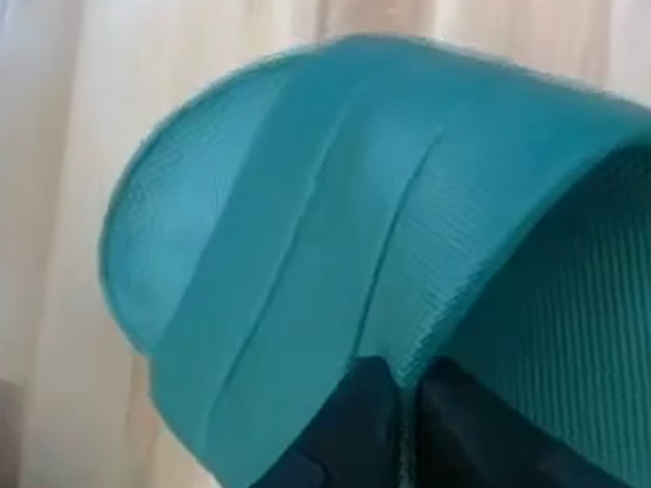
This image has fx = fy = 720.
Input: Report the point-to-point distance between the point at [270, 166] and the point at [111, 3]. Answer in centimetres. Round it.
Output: 13
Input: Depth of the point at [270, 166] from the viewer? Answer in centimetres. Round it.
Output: 15
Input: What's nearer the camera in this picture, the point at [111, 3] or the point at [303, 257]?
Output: point at [303, 257]
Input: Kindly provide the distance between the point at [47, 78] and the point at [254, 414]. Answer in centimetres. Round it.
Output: 17
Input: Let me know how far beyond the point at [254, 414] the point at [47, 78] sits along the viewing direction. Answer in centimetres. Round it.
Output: 12
